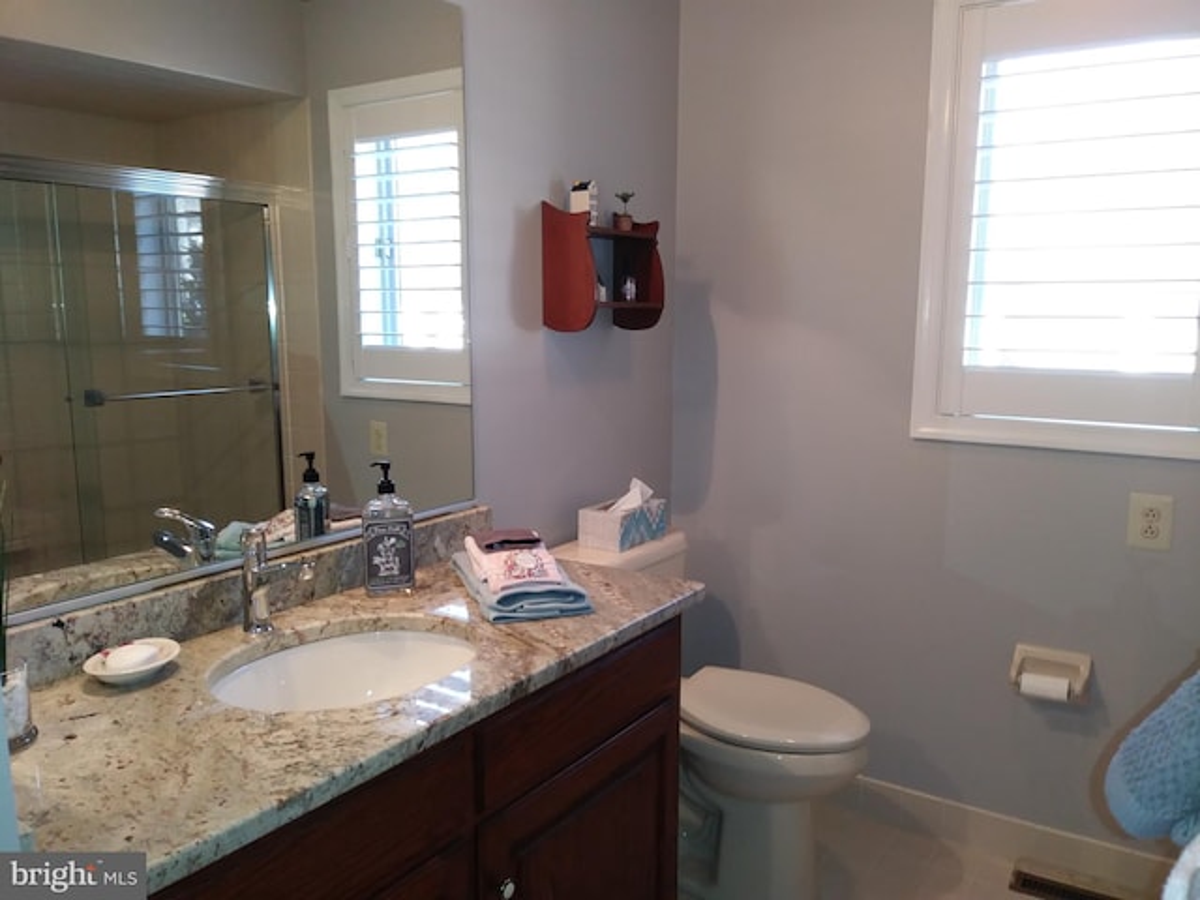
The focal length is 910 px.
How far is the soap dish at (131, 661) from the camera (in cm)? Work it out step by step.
Opposite edges: (85, 673), (180, 645)
Physical size: about 13.4 cm
Apparent size = sqrt((180 - 85)^2 + (673 - 645)^2) = 99 px
Depth = focal length * physical size / apparent size = 910 * 13.4 / 99 = 123.2 cm
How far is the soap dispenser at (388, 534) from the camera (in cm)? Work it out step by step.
Opposite edges: (386, 460), (389, 591)
Physical size: about 24.1 cm
Apparent size = sqrt((389 - 386)^2 + (591 - 460)^2) = 131 px
Depth = focal length * physical size / apparent size = 910 * 24.1 / 131 = 167.4 cm
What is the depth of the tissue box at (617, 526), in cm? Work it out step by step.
Opposite edges: (577, 530), (668, 521)
Physical size: about 22.4 cm
Apparent size = sqrt((668 - 577)^2 + (530 - 521)^2) = 91 px
Depth = focal length * physical size / apparent size = 910 * 22.4 / 91 = 224.0 cm
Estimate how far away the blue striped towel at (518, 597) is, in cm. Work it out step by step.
Opposite edges: (461, 581), (593, 609)
Physical size: about 23.0 cm
Apparent size = sqrt((593 - 461)^2 + (609 - 581)^2) = 135 px
Depth = focal length * physical size / apparent size = 910 * 23.0 / 135 = 155.0 cm
